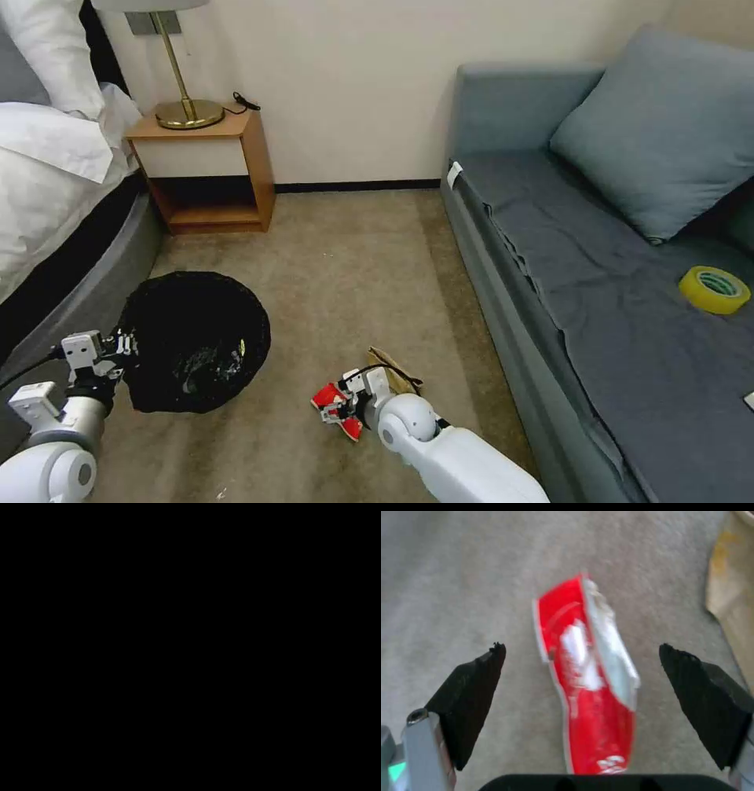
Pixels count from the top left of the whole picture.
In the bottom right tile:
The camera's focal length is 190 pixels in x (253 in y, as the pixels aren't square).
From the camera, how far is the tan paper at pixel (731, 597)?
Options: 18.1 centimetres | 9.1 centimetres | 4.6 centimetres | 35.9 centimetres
18.1 centimetres
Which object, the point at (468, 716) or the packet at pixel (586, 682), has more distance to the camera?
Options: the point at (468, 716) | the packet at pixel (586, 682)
the packet at pixel (586, 682)
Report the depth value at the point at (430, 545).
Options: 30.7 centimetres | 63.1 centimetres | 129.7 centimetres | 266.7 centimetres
30.7 centimetres
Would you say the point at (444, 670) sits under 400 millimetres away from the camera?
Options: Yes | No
Yes
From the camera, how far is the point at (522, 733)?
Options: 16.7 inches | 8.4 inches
8.4 inches
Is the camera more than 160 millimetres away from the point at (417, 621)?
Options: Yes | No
Yes
